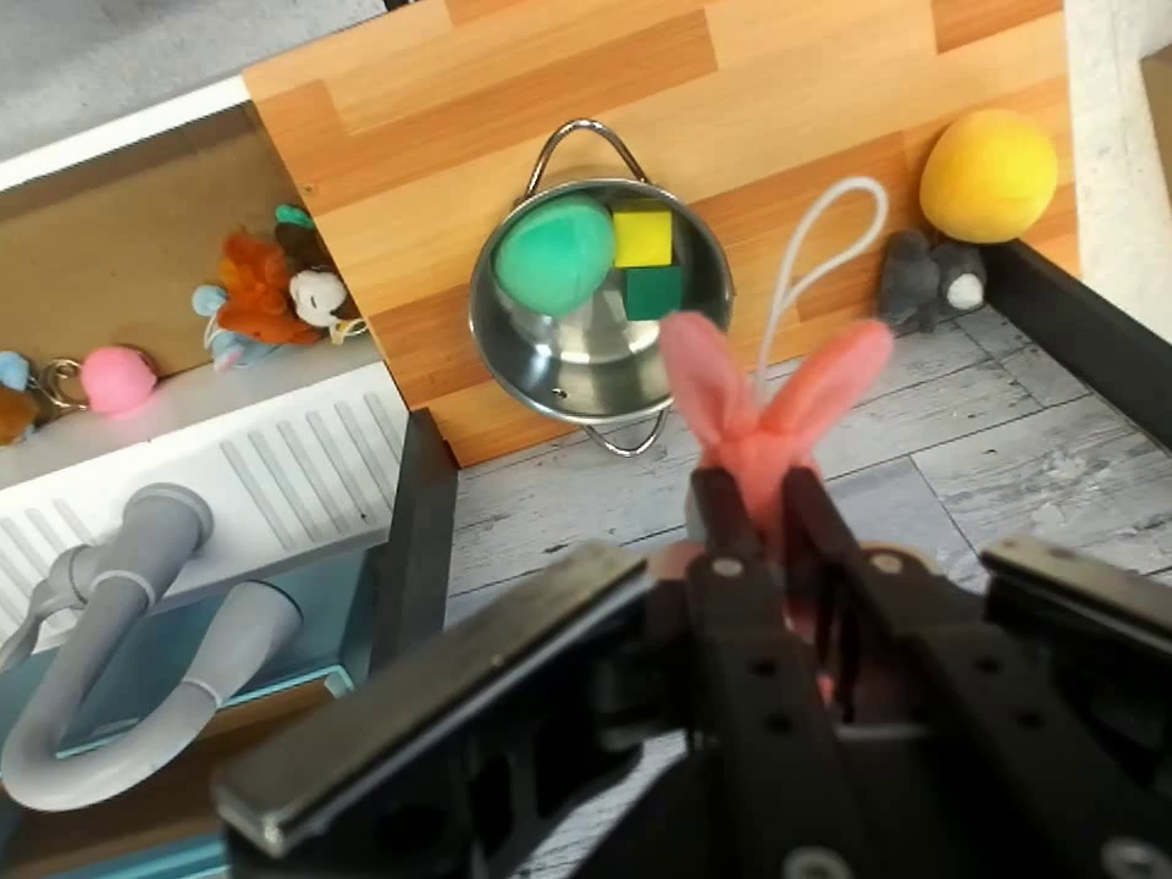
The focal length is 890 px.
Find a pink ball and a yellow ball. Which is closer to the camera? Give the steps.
Pink ball: at (119, 380), depth ≈ 55.9 cm
Yellow ball: at (993, 169), depth ≈ 46.0 cm
Compare the depths: 46.0 < 55.9
Closer: yellow ball
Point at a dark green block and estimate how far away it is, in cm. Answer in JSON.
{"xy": [656, 282], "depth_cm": 47.4}
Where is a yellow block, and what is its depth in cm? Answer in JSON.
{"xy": [645, 236], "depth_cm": 45.9}
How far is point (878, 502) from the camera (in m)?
0.41
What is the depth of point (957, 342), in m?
0.50
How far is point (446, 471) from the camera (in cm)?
51.2
